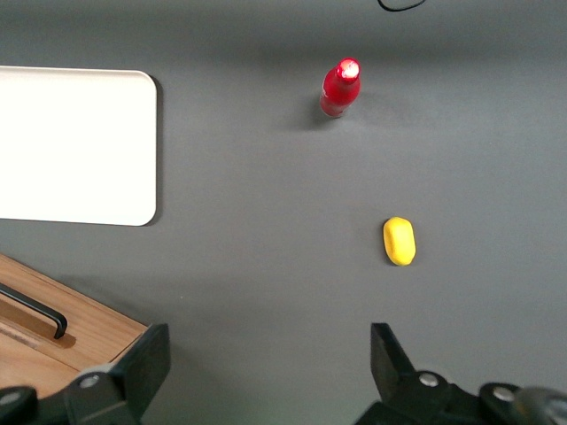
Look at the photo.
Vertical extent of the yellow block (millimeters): 45
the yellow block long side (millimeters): 80
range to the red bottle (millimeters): 425
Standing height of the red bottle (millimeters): 178
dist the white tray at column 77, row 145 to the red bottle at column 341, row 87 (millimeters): 472
